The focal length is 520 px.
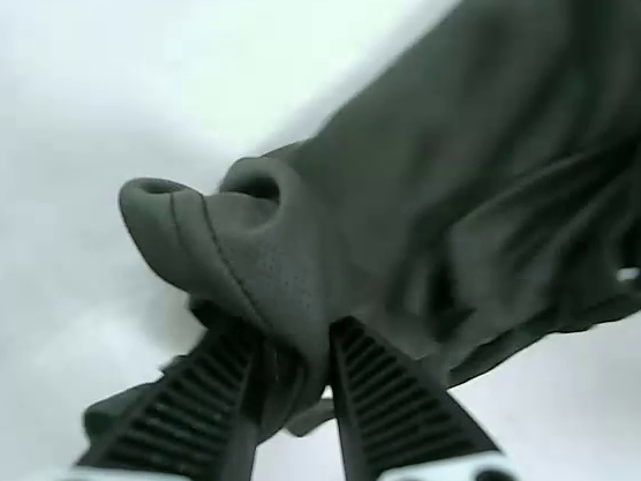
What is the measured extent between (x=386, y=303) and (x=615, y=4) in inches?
5.40

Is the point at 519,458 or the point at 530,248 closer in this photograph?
the point at 530,248

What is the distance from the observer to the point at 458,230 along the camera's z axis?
0.205 m

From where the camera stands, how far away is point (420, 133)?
0.197 m

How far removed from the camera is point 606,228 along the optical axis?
0.680 ft

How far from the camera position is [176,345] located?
0.818 feet

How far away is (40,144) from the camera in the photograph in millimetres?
225

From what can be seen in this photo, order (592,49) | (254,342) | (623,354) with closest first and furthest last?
(254,342) → (592,49) → (623,354)

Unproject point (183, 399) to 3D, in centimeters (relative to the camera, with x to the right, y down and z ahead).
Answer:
(-2.5, 2.9, 9.4)

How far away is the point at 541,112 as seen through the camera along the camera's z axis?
0.199 meters

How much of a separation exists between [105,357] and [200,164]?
108 millimetres

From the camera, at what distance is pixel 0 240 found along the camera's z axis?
24.0cm

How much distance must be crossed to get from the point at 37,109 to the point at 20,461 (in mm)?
185

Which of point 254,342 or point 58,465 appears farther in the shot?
point 58,465

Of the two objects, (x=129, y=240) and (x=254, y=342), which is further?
(x=129, y=240)

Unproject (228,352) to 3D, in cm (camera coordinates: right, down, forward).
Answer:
(-1.9, 2.4, 11.0)

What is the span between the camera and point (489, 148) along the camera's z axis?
0.658 ft

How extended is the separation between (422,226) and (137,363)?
0.499 ft

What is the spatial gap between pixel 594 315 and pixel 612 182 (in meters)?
0.055

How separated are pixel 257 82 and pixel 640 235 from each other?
16.6 centimetres

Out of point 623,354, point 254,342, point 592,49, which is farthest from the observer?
point 623,354

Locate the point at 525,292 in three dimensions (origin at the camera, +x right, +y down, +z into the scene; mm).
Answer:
(84, 21, 213)

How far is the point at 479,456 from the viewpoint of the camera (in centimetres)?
8.0
